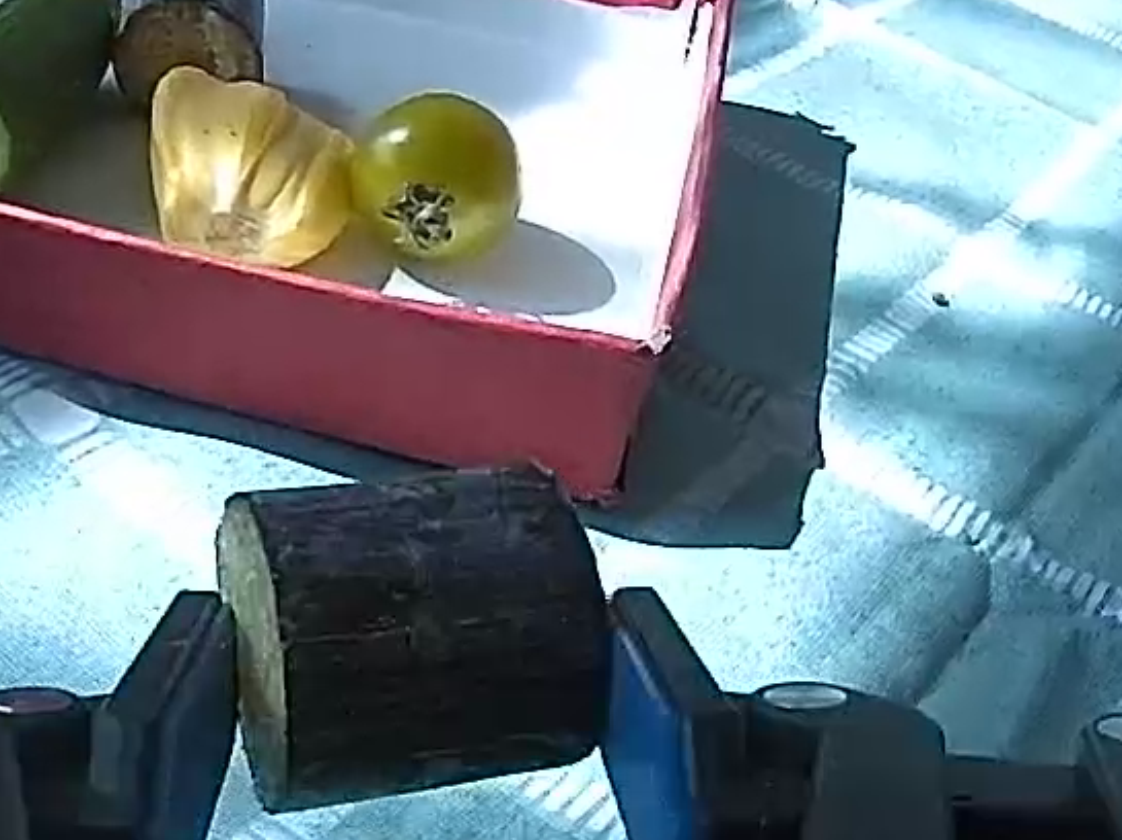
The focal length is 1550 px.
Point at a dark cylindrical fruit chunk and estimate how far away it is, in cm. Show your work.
Pixel: (423, 628)
Opposite edges: (240, 656), (604, 602)
Apparent size = sqrt((604 - 240)^2 + (656 - 602)^2) = 368 px
True size ≈ 3.2 cm
Depth = focal length * true size / apparent size = 1550 * 3.2 / 368 = 13.5 cm
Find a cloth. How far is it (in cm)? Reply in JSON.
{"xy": [1098, 367], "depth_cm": 33.1}
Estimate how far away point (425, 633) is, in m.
0.13
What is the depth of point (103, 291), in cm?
26.3
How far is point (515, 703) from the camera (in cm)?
13.0
